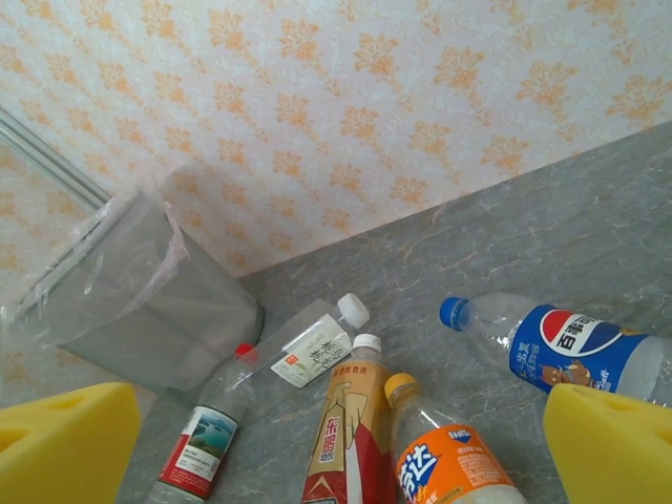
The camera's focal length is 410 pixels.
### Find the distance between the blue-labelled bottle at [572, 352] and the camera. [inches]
~10.8 in

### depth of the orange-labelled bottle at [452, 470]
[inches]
~10.2 in

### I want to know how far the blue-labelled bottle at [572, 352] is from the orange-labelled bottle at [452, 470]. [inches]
~4.4 in

